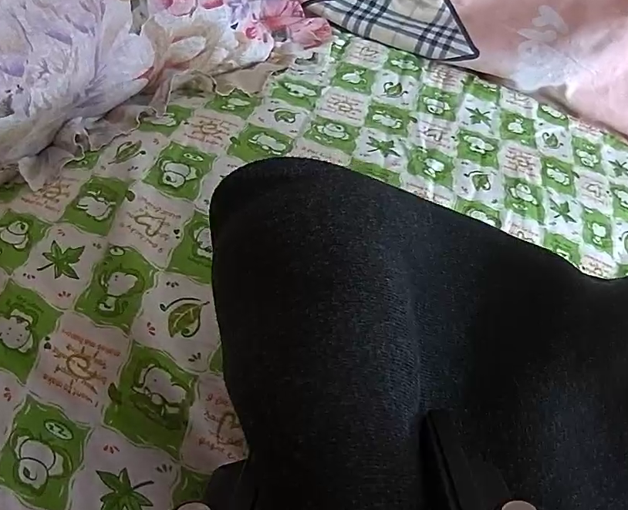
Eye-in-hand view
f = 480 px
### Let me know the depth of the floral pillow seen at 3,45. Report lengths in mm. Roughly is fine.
231 millimeters.

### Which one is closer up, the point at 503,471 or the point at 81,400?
The point at 503,471.

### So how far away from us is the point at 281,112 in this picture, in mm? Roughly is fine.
363 millimeters.

